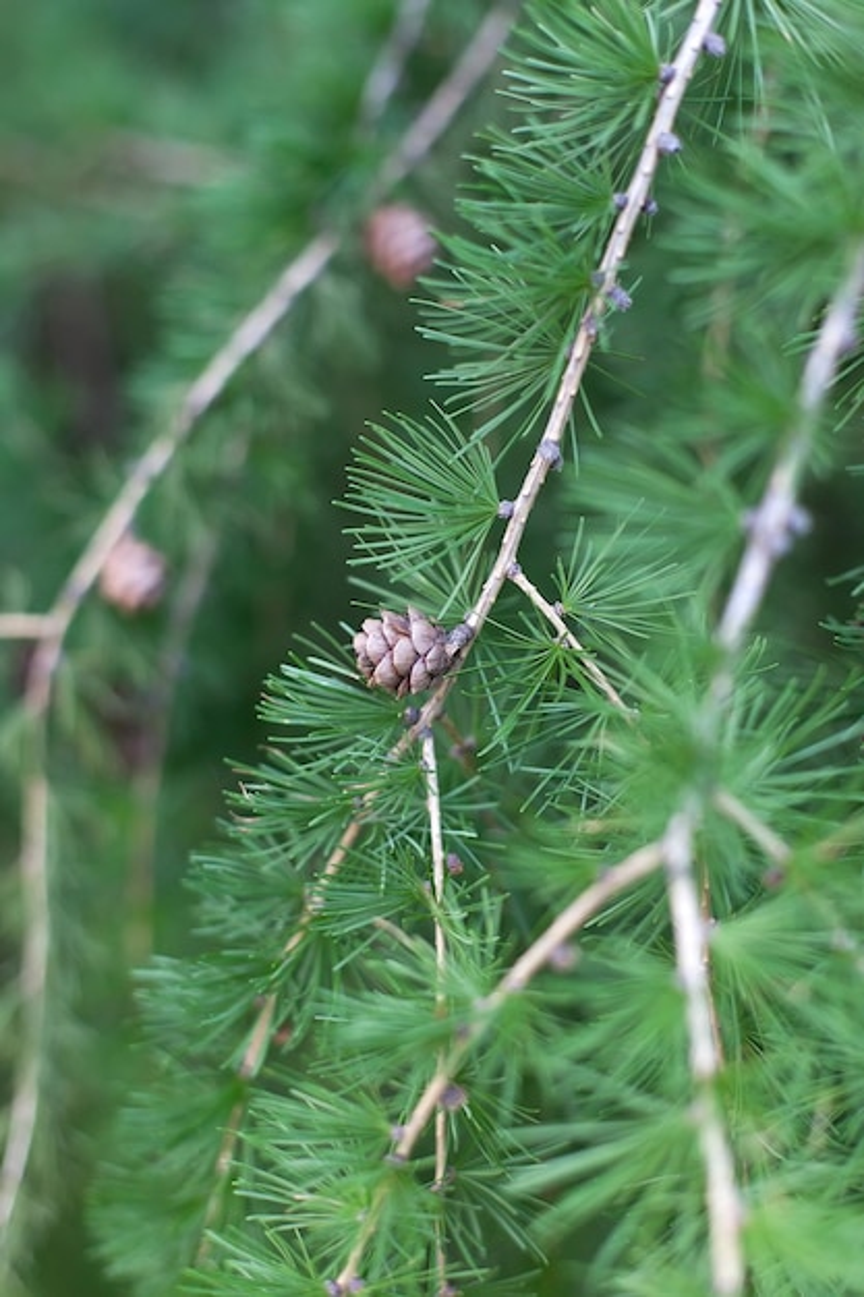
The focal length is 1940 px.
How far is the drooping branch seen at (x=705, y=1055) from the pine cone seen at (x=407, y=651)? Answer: 12.5 centimeters
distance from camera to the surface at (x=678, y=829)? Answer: 38.1 centimeters
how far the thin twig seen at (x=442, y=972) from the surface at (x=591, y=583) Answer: 10.5 centimeters
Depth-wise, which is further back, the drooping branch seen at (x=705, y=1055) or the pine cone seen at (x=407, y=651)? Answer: the pine cone
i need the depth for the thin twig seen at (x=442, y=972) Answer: 41.5 centimeters
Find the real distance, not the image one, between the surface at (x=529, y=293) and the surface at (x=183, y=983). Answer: 19.1 centimeters
